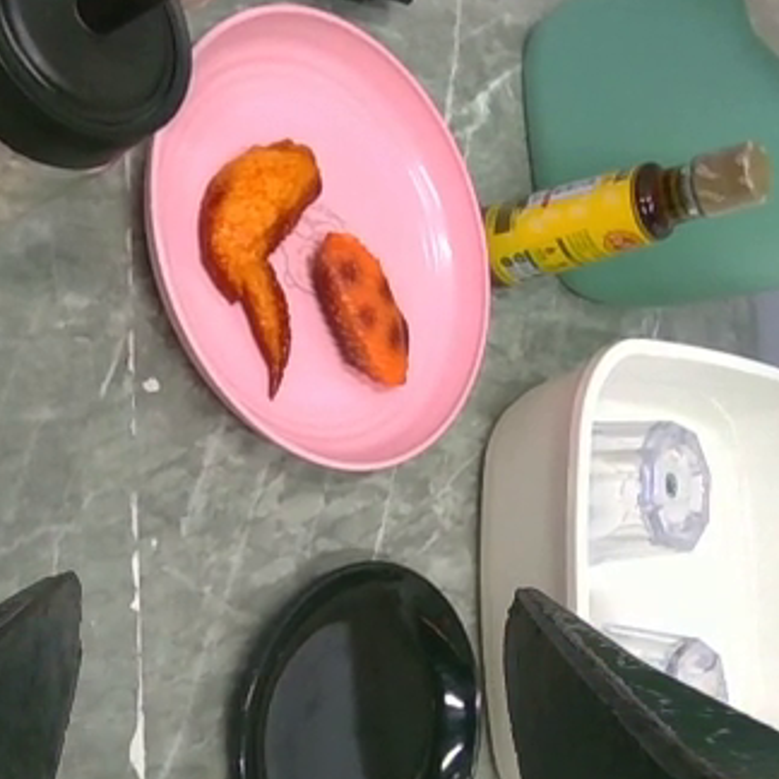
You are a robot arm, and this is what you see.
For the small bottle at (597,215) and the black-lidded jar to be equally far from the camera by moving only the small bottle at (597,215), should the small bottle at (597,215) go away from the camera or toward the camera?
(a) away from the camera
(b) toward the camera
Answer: (b) toward the camera
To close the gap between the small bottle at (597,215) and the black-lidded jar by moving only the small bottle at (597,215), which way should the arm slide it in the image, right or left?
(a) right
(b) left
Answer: (b) left
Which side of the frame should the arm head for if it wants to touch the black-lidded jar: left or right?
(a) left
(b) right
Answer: (a) left
